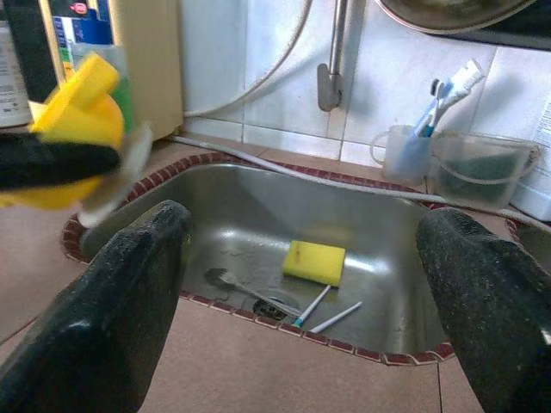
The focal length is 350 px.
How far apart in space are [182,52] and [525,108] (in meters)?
0.570

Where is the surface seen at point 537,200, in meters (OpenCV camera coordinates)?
(0.345, -0.002, 0.458)

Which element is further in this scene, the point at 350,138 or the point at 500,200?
the point at 350,138

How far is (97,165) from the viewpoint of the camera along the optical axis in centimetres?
22.2

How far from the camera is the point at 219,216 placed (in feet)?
2.049

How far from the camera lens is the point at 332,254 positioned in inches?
22.78

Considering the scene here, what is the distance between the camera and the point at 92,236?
1.280 ft

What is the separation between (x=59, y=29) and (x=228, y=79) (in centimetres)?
26.3

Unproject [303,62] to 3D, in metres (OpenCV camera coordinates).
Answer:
(0.044, -0.234, 0.577)

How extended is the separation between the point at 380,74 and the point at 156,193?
0.390m

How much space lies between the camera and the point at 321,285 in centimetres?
55.6

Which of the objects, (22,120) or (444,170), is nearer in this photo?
(444,170)

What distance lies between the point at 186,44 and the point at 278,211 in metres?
0.348

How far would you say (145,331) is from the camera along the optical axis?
68 millimetres

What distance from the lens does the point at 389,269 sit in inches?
21.60

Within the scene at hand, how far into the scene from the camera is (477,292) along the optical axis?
72mm

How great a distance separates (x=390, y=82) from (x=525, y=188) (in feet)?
0.802

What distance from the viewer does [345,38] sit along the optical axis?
541 millimetres

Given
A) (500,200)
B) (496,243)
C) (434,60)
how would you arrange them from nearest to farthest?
(496,243), (500,200), (434,60)

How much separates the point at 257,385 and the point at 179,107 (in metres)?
0.543

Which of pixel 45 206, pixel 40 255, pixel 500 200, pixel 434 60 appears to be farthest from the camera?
pixel 434 60

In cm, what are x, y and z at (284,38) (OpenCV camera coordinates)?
(1.3, -27.2, 57.2)

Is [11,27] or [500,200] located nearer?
[500,200]
